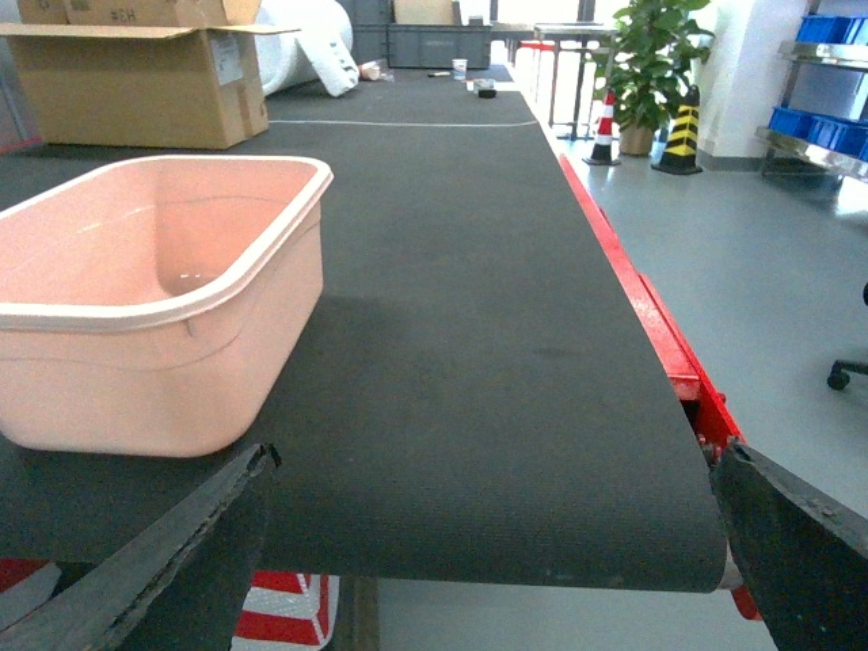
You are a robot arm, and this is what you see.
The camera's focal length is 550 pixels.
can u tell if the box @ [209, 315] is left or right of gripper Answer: left
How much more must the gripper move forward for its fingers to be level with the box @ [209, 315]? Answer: 8.4 inches
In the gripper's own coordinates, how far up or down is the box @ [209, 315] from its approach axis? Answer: 3.3 inches down
